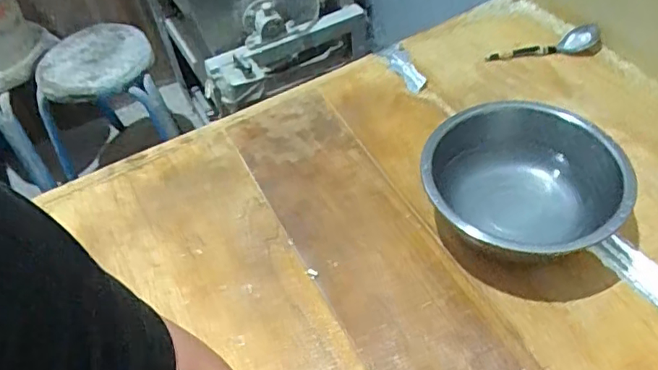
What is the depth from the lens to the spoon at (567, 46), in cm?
80.6
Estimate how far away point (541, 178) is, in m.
0.539
